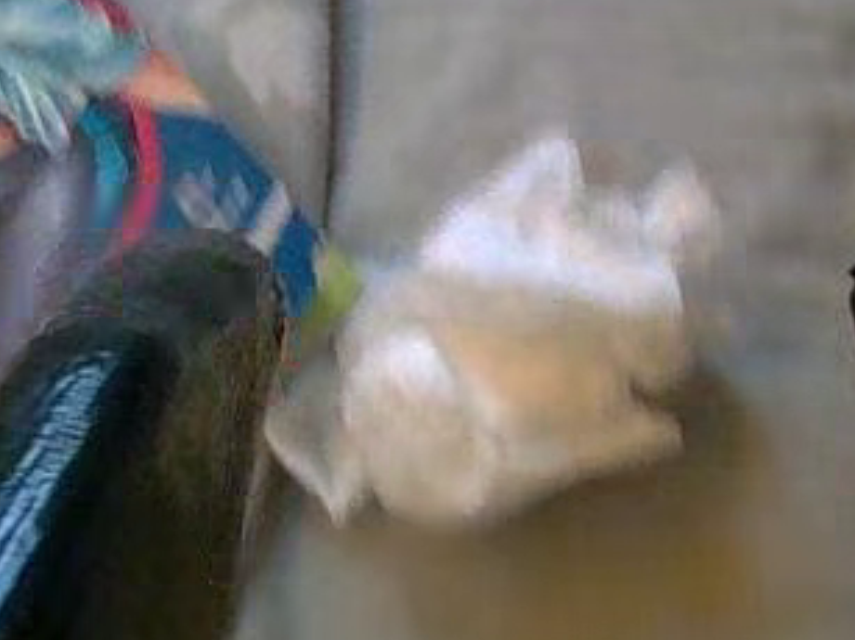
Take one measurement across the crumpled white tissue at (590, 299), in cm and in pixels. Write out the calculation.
True size ≈ 8.5 cm
Endpoints: (389, 508), (700, 186)
Size in pixels = √((700 - 389)² + (508 - 186)²) = 448 px
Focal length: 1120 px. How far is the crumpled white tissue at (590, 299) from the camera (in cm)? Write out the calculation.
Distance from the camera = focal length × true size / size in pixels = 1120 × 8.5 / 448 = 21.2 cm
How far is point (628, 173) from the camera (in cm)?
26.1
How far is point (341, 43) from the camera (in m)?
0.29
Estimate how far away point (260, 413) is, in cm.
9.8
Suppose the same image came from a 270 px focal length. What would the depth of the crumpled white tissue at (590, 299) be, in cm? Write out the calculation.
Distance from the camera = focal length × true size / size in pixels = 270 × 8.5 / 448 = 5.1 cm
